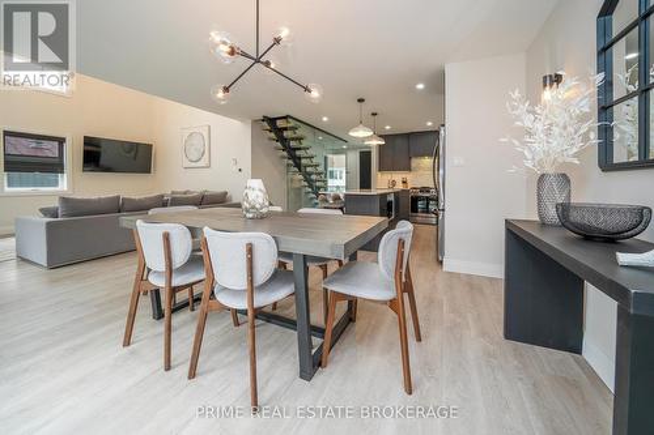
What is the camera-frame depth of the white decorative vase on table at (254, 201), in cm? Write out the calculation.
Opposite edges: (255, 178), (255, 218)
True span across the view: about 30.5 cm
Apparent span = 218 - 178 = 40 px
Focal length: about 290 px
Depth = focal length * true span / apparent span = 290 * 30.5 / 40 = 221.1 cm
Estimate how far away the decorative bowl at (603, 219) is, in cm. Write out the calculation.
Opposite edges: (556, 215), (651, 219)
True span across the view: about 39.2 cm
Apparent span = sqrt((651 - 556)^2 + (219 - 215)^2) = 95 px
Depth = focal length * true span / apparent span = 290 * 39.2 / 95 = 119.7 cm
